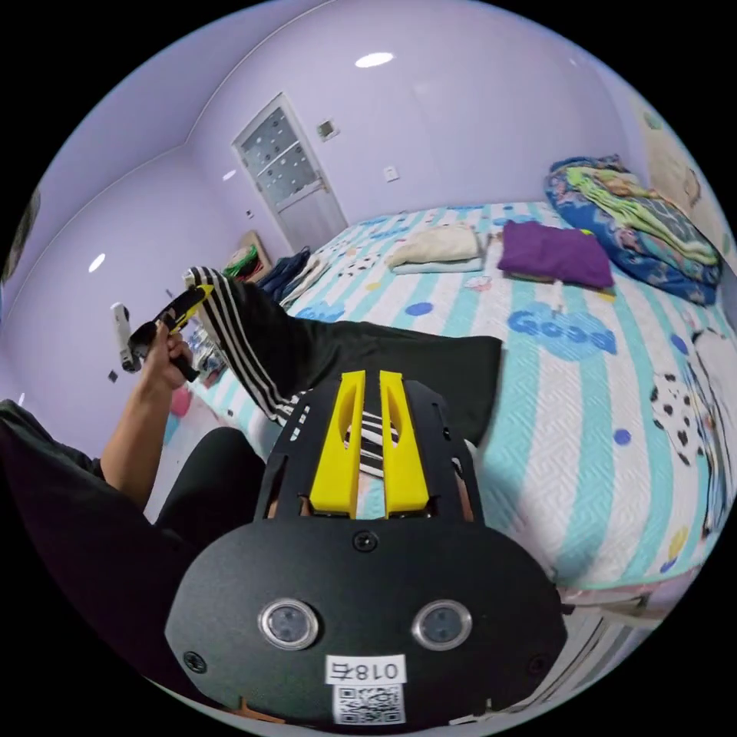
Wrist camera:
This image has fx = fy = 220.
Point x=378, y=229 appears at a camera distance of 108 centimetres.
In the depth comparison of point x=532, y=408 and point x=540, y=349, the closer one is point x=532, y=408.
Point x=342, y=308 is at a depth of 58 centimetres.
From where the picture was taken, point x=400, y=475 is about 7 centimetres away.
Along the camera's viewing axis, point x=375, y=279 is 63 centimetres out.
In camera coordinates, point x=249, y=453 has a depth of 40 centimetres.
